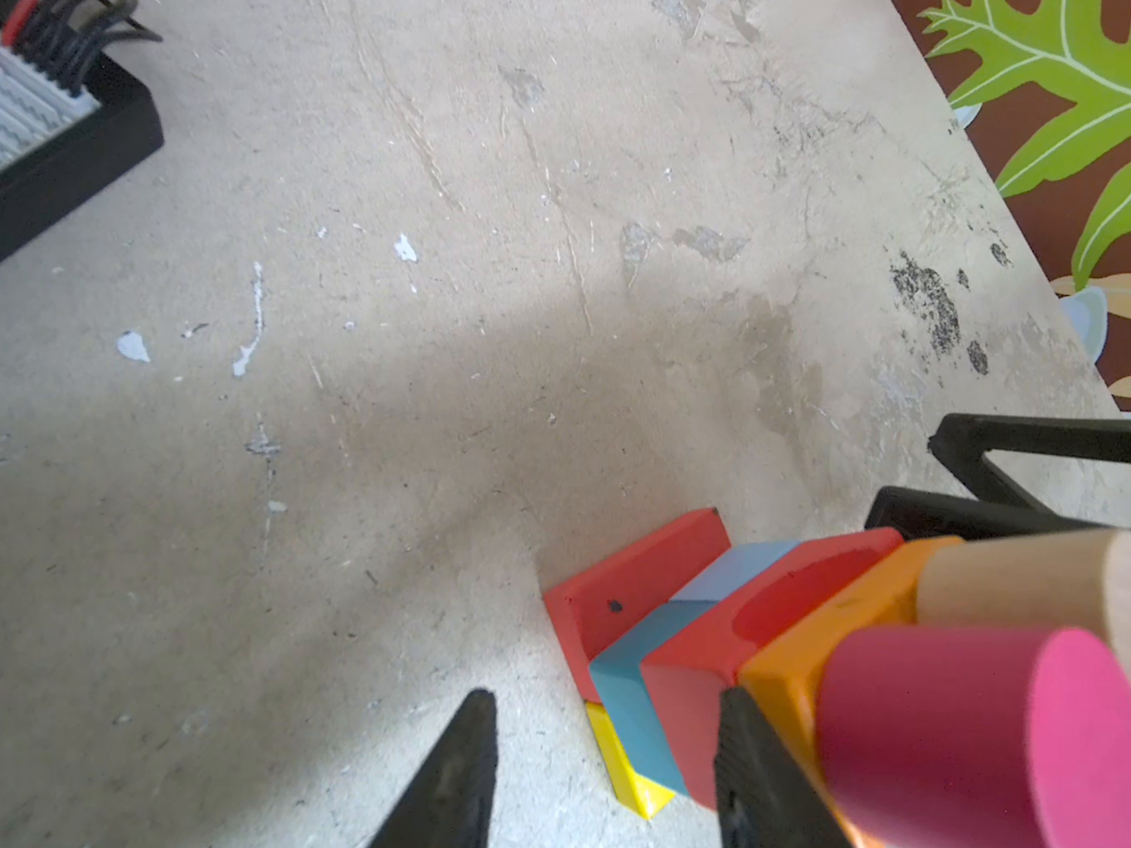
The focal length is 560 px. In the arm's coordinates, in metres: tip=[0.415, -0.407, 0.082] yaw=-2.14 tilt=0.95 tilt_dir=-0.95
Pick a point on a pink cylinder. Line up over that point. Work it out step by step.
Pink cylinder: at (984, 742)
Spot straight below the gripper: (488, 702)
Offset right in the picture ≈ 0.026 m
Offset up in the picture ≈ 0.002 m
Picture right, in the arm's axes = (cos(yaw), sin(yaw)) = (cos(-2.14), sin(-2.14)) = (-0.539, -0.842)
Picture up, in the arm's axes = (-sin(yaw), cos(yaw)) = (0.842, -0.539)
Move = offset right * picture right + offset up * picture up = 0.026 * (-0.539, -0.842) + 0.002 * (0.842, -0.539) = (-0.012, -0.023) m
New position = tip + move = (0.415, -0.407) + (-0.012, -0.023) = (0.403, -0.430) m
Length of the move = sqrt((-0.012)^2 + (-0.023)^2) = 0.026 m
Lined up already (within 0.02 m)? 0.026 >= 0.02, so no
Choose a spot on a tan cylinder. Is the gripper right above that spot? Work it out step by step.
Tan cylinder: at (1094, 580)
Spot straight below the gripper: (488, 702)
Offset right in the picture ≈ 0.054 m
Offset up in the picture ≈ 0.020 m
Picture right, in the arm's axes = (cos(yaw), sin(yaw)) = (cos(-2.14), sin(-2.14)) = (-0.539, -0.842)
Picture up, in the arm's axes = (-sin(yaw), cos(yaw)) = (0.842, -0.539)
Move = offset right * picture right + offset up * picture up = 0.054 * (-0.539, -0.842) + 0.020 * (0.842, -0.539) = (-0.012, -0.056) m
New position = tip + move = (0.415, -0.407) + (-0.012, -0.056) = (0.403, -0.463) m
Length of the move = sqrt((-0.012)^2 + (-0.056)^2) = 0.057 m
Lined up (within 0.02 m)? 0.057 >= 0.02, so no
